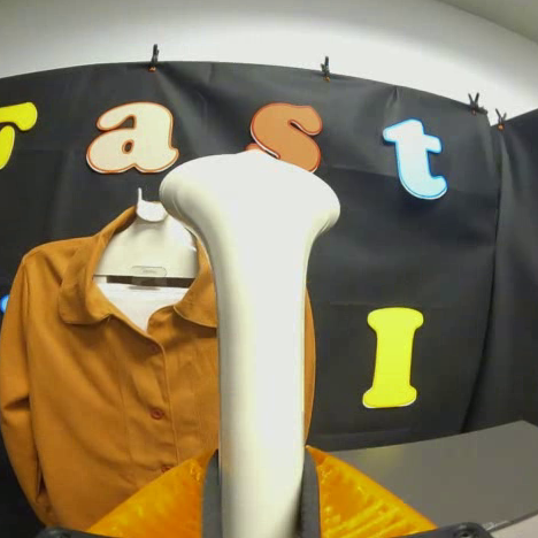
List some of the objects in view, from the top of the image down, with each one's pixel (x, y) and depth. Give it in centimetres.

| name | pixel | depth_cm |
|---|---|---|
| orange letter | [286, 131] | 89.9 |
| orange letter | [135, 136] | 82.4 |
| blue letter | [413, 146] | 94.5 |
| white clothes hanger | [156, 248] | 47.8 |
| yellow letter | [394, 328] | 95.3 |

